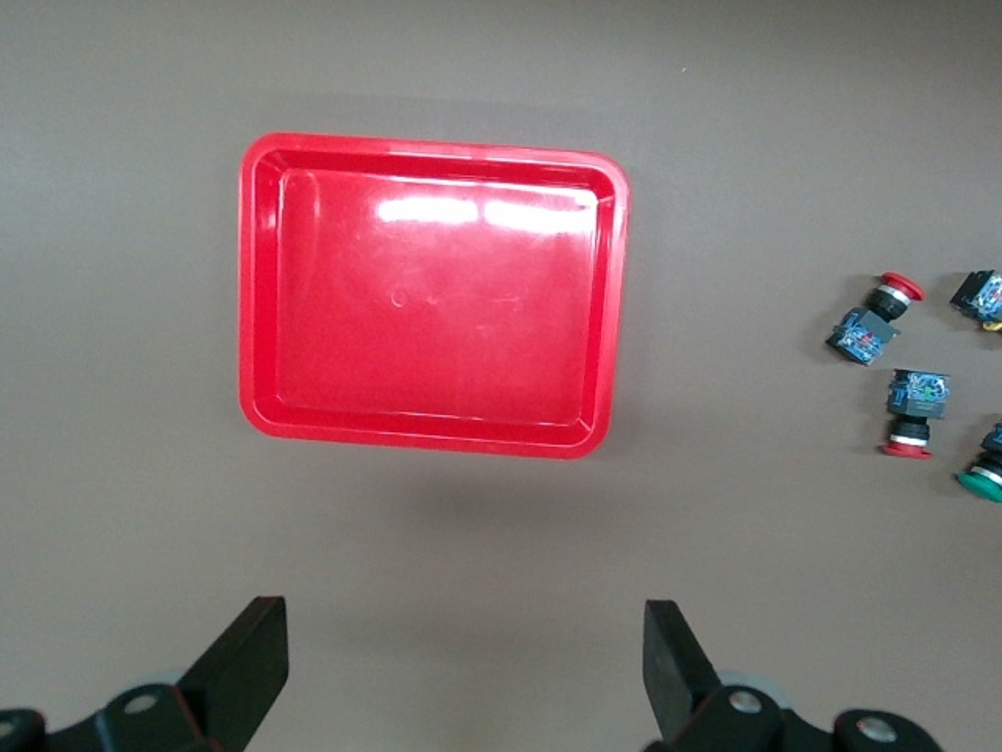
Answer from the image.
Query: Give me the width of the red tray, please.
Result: Best guess: 32.9 cm.
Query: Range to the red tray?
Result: I'd estimate 54.9 cm.
